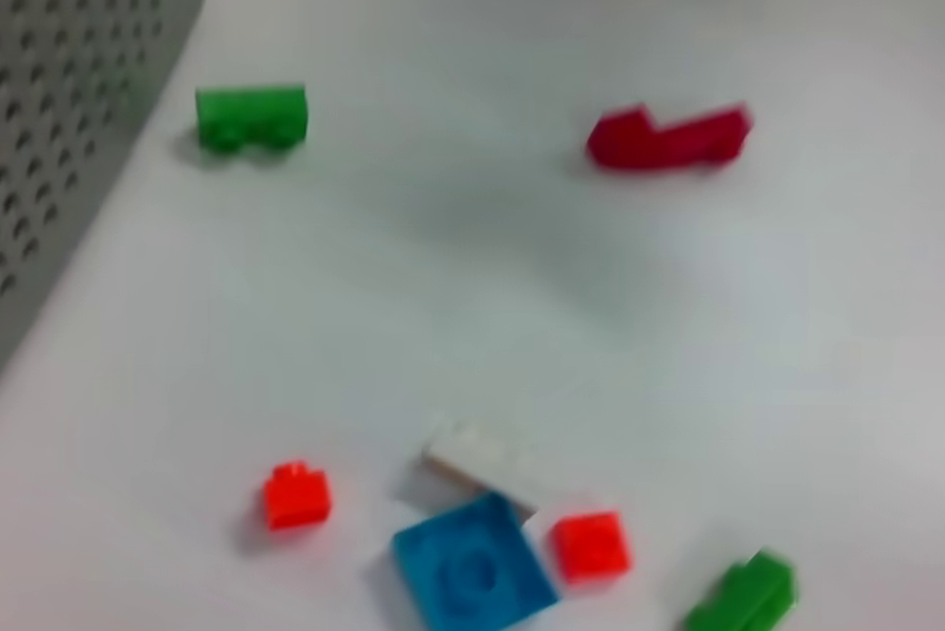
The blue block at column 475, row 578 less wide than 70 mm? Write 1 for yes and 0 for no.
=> 1
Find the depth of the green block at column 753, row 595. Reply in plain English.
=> 254 mm.
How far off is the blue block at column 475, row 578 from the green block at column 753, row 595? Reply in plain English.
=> I get 69 mm.
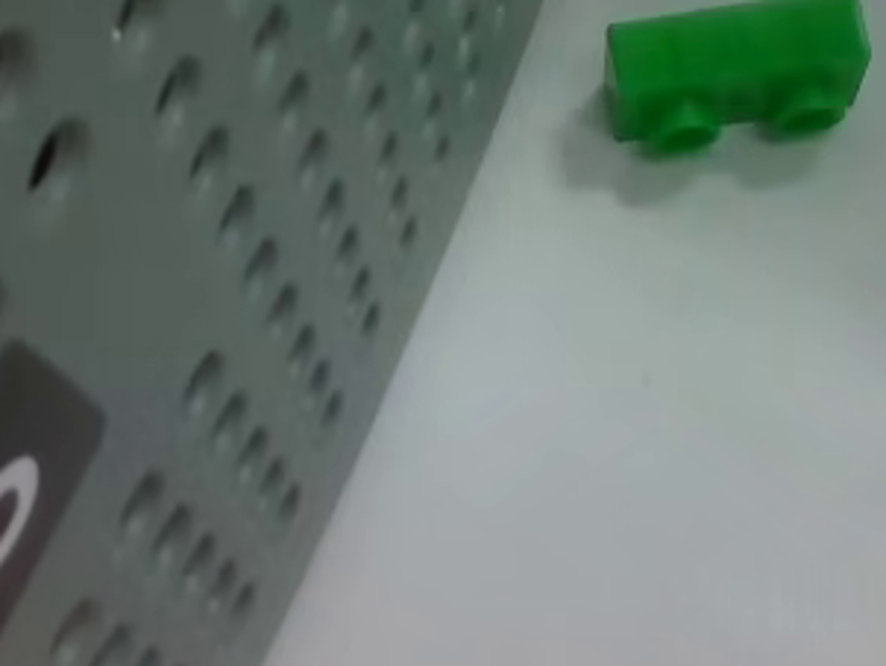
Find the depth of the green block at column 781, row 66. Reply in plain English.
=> 217 mm.
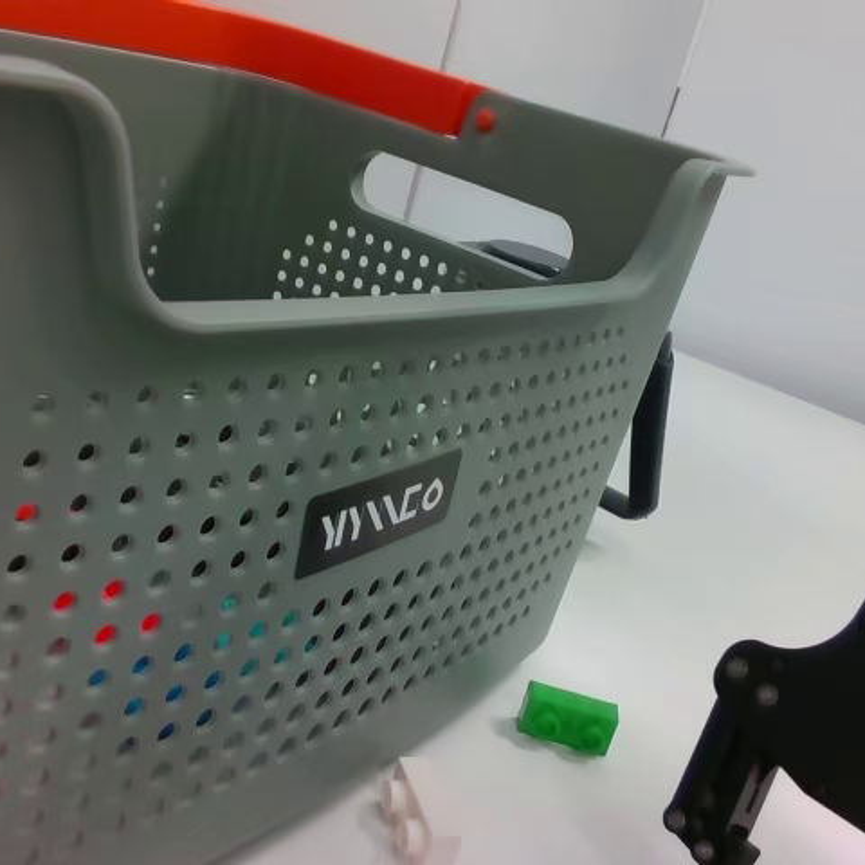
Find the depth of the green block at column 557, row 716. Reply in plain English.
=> 372 mm.
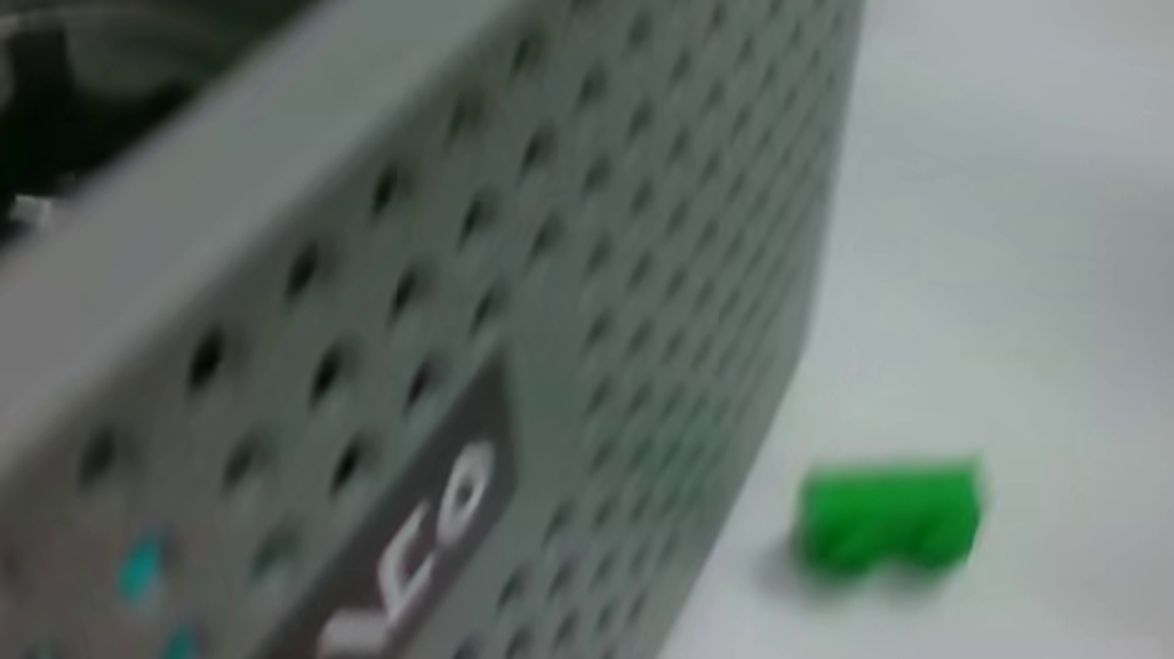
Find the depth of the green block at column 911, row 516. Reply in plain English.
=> 263 mm.
